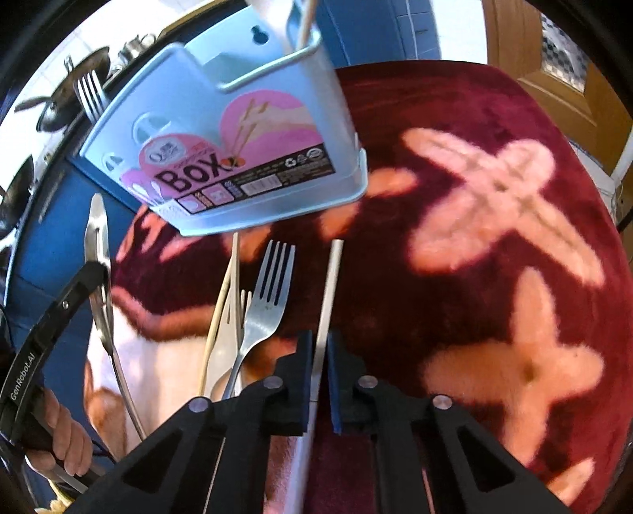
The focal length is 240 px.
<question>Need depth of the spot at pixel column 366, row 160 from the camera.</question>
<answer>16.5 cm</answer>
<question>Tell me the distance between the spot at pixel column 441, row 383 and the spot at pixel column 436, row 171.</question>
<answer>13.3 cm</answer>
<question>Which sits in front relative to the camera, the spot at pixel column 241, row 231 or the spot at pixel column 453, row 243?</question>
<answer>The spot at pixel column 453, row 243</answer>
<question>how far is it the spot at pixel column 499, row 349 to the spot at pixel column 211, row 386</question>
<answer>15.8 cm</answer>
